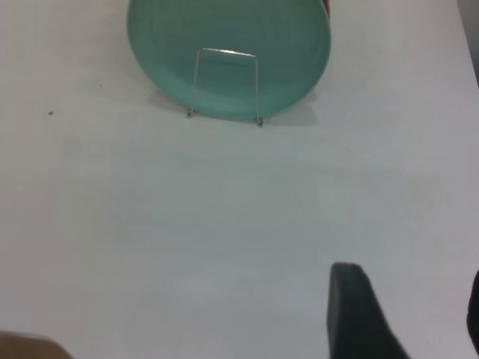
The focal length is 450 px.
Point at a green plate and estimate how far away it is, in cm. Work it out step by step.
Position in the image: (224, 26)
Endpoints: (138, 63), (327, 63)
Span in the image = 327 − 138 = 189 px
Actual span ≈ 20.8 cm
Depth = focal length × actual span / span in the image = 450 × 20.8 / 189 = 49.5 cm
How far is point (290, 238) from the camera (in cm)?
46.3
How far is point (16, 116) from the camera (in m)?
0.519
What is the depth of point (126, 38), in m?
0.593
